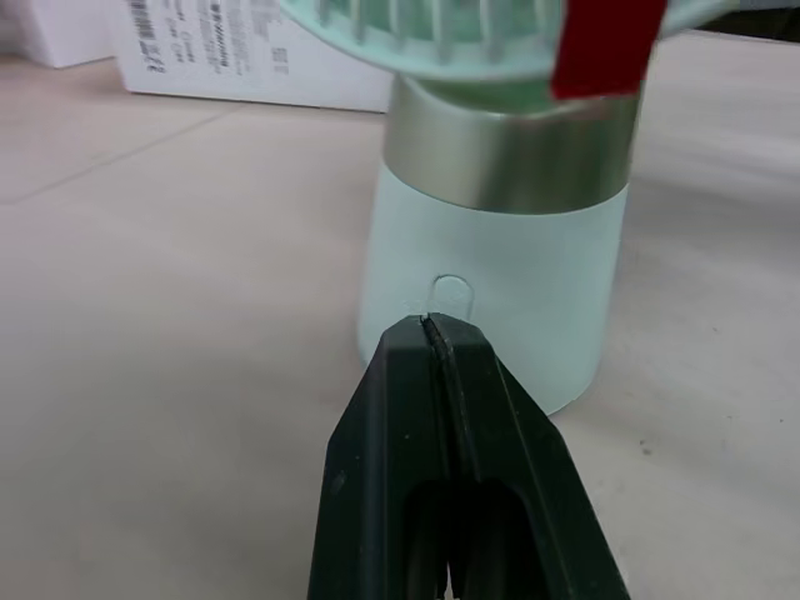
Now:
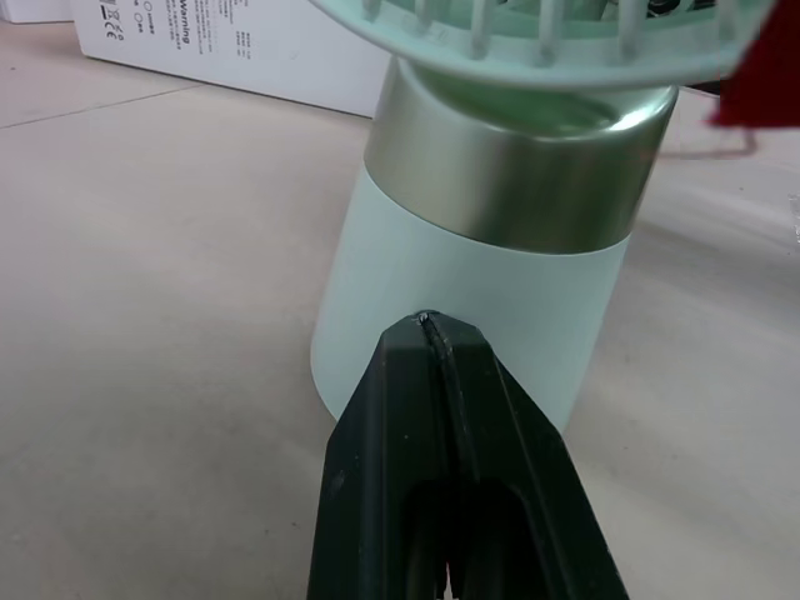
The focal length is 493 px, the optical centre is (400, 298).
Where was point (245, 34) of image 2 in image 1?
[281, 50]
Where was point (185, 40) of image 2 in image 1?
[223, 64]
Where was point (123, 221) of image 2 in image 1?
[204, 253]
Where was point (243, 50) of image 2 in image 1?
[280, 66]
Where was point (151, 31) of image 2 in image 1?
[190, 60]
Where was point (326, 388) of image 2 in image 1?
hidden
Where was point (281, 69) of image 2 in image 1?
[318, 79]
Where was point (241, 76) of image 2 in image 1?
[280, 92]
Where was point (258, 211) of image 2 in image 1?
[326, 227]
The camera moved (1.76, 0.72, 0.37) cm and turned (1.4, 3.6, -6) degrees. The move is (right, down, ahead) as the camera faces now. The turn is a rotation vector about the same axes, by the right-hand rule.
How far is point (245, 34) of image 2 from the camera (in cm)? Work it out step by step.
Same point in image 1: (281, 50)
Lens distortion: small
With the camera's turn undone = (281, 50) rotated by (-1.4, -3.6, 6) degrees = (276, 49)
Parallax in x = 276 - 245 = 31 px
Pixels from centre = 276 - 400 = -124 px
Depth = (focal length · move right - pixels from centre · move ahead) / parallax = (493 · 1.76 - (-124) · 0.37) / 31 = (867.68 - (-45.88)) / 31 = 913.56 / 31 = 29.5 cm
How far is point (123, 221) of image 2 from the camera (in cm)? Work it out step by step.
Same point in image 1: (204, 253)
Lens distortion: small
With the camera's turn undone = (204, 253) rotated by (-1.4, -3.6, 6) degrees = (173, 242)
Parallax in x = 173 - 123 = 50 px
Pixels from centre = 173 - 400 = -227 px
Depth = (focal length · move right - pixels from centre · move ahead) / parallax = (493 · 1.76 - (-227) · 0.37) / 50 = (867.68 - (-83.99)) / 50 = 951.67 / 50 = 19.0 cm
